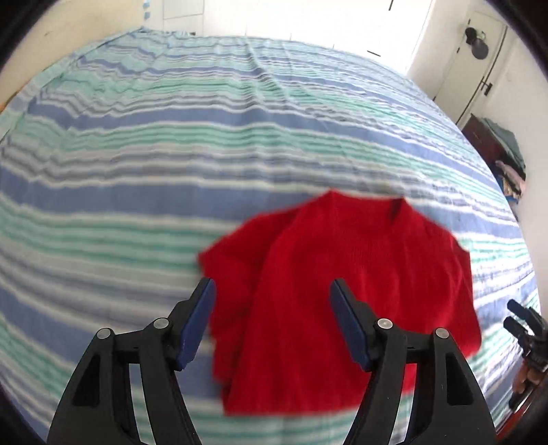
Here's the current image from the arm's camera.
Tell me how far into the scene the small red garment seen at (376, 274) sits, measured from the camera.
24.6 centimeters
How far do you reckon the small red garment seen at (376, 274) is from the striped bedspread seen at (171, 144)?
37.9 centimeters
Find the depth of the striped bedspread seen at (171, 144).
31.6 centimeters
I'd like the distance from the camera to point (144, 311).
19.0 centimeters
Find the distance between point (322, 279) and the camera.
23.1 centimeters
Compare point (224, 302) with point (430, 219): which one is closer to the camera?
point (224, 302)
